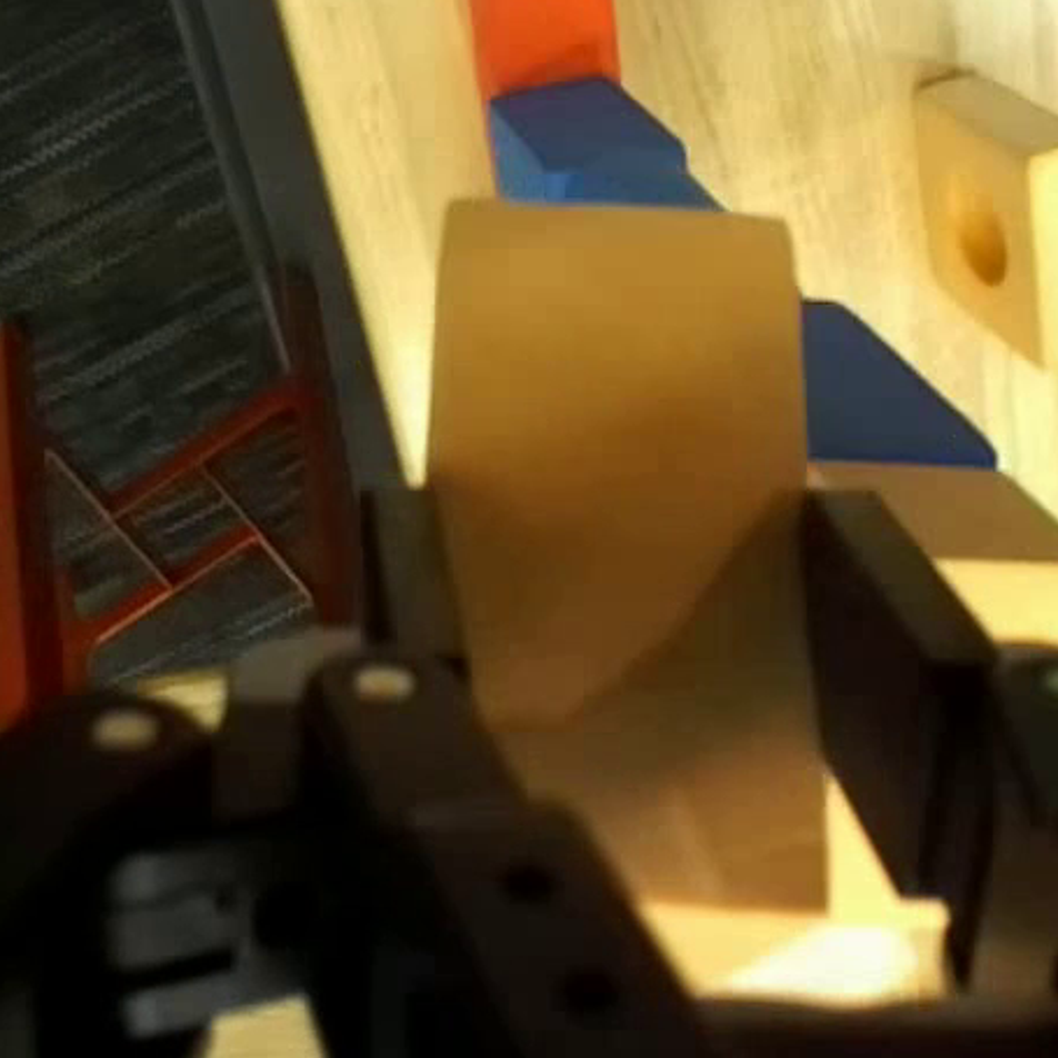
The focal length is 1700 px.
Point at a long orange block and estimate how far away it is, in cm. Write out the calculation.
Pixel: (545, 40)
Opposite edges: (471, 27), (613, 5)
Apparent span = sqrt((613 - 471)^2 + (27 - 5)^2) = 144 px
Real span: about 4.2 cm
Distance = focal length * real span / apparent span = 1700 * 4.2 / 144 = 49.6 cm
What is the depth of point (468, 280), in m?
0.18
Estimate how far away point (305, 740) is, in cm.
12.1
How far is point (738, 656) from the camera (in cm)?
16.3
